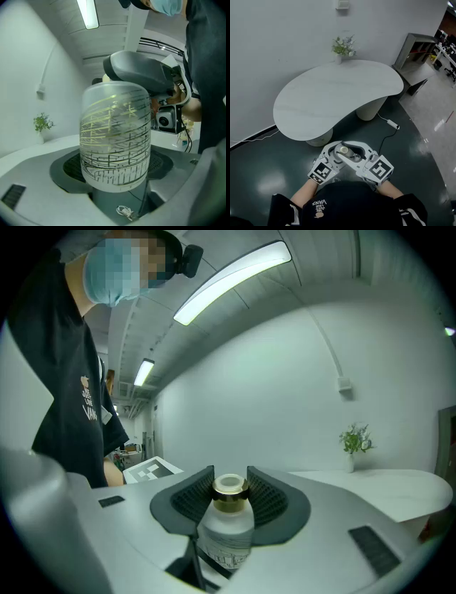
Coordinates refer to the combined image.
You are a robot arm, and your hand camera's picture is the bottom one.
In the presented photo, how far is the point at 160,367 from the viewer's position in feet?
7.518

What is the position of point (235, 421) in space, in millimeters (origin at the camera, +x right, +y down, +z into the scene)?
(64, 87, 1113)

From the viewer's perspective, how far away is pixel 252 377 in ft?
3.333

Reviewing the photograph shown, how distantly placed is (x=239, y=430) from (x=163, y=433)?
2142mm

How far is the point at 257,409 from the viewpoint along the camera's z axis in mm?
966

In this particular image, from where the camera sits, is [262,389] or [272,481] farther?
[262,389]

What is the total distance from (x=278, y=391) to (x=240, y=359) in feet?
1.883

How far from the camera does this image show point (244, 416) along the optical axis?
3.425 ft

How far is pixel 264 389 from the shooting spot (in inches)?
36.67

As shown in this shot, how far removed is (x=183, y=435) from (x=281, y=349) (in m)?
1.826

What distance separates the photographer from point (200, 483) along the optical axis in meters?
0.081

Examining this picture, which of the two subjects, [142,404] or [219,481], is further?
[142,404]

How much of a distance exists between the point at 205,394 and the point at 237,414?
607 mm

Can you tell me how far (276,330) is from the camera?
86.6 cm

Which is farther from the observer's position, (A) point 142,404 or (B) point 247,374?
(A) point 142,404

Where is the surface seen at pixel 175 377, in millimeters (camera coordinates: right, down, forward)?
(-1148, -778, 2128)

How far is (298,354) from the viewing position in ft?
2.456
